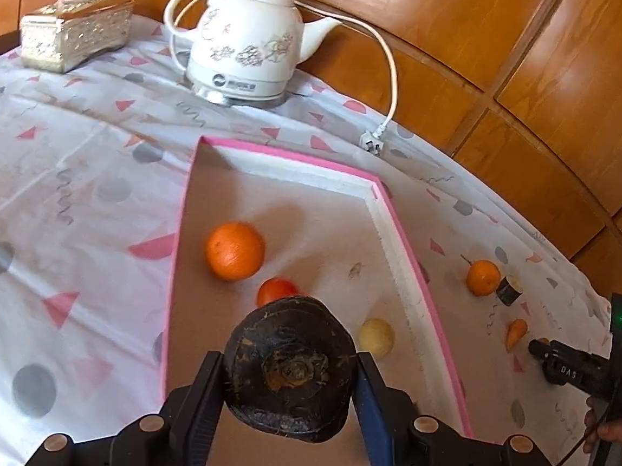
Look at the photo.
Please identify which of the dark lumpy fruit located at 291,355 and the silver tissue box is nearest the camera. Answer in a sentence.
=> The dark lumpy fruit is nearer.
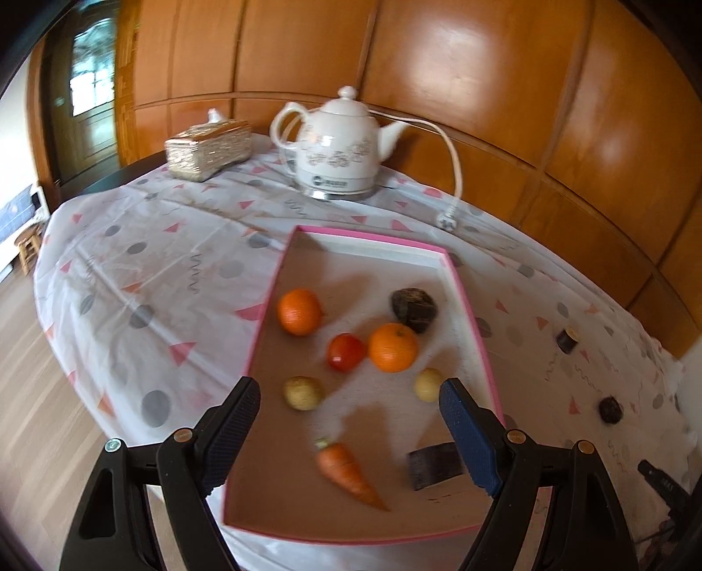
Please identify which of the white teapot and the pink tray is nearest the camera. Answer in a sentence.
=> The pink tray is nearer.
